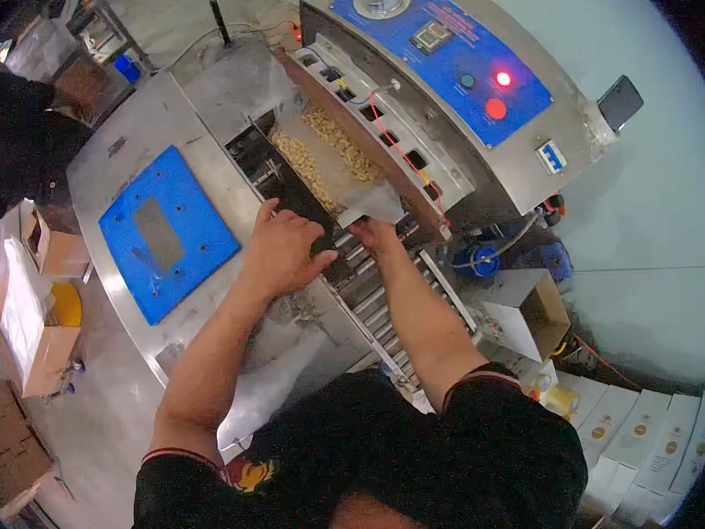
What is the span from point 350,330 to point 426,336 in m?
0.118

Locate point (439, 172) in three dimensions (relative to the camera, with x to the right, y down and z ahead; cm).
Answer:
(20.5, -21.4, 58.5)

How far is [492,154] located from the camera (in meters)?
0.455

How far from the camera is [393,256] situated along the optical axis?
523 millimetres

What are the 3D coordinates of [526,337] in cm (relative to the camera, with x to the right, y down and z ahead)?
(78.9, 31.6, 100.8)

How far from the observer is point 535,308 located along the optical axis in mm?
992

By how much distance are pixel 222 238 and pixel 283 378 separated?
24.3cm

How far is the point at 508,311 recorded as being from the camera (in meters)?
1.057

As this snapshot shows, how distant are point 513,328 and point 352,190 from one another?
97.9cm

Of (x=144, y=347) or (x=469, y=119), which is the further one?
(x=469, y=119)

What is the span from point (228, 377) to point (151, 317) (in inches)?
7.73

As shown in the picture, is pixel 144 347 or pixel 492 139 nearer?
pixel 144 347

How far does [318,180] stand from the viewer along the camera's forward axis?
66.5 centimetres

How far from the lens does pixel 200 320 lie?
1.274 ft

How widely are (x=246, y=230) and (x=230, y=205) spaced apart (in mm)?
53

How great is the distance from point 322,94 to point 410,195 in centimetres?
33.7

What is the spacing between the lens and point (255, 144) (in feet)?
3.802

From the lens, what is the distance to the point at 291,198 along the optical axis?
45.01 inches

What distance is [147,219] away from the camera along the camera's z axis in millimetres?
365

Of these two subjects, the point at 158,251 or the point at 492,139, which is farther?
the point at 492,139

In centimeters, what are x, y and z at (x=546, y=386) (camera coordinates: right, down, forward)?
(107.1, 64.1, 108.0)
